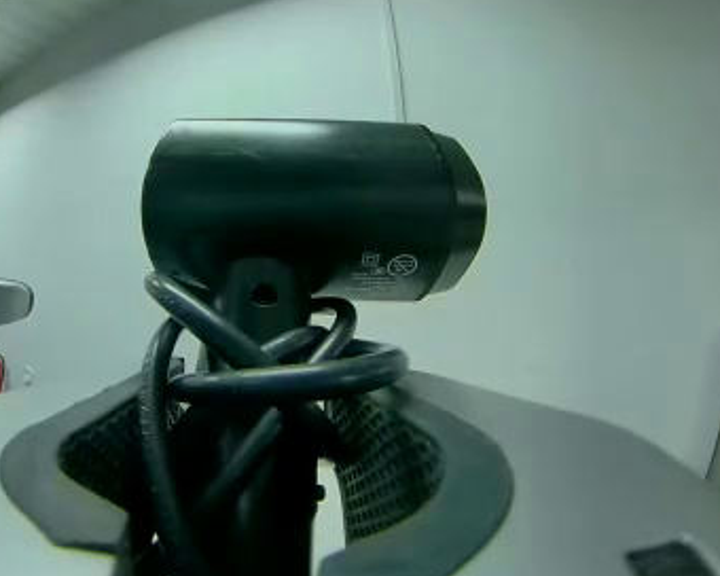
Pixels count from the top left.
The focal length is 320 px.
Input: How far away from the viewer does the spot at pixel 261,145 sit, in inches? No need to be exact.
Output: 4
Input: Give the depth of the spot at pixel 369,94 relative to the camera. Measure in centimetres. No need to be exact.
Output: 84
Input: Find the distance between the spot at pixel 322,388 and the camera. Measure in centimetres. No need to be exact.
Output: 8
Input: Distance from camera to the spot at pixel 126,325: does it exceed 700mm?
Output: Yes
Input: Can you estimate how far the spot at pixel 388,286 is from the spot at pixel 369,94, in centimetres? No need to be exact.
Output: 90
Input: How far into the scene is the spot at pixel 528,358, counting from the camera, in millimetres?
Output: 815
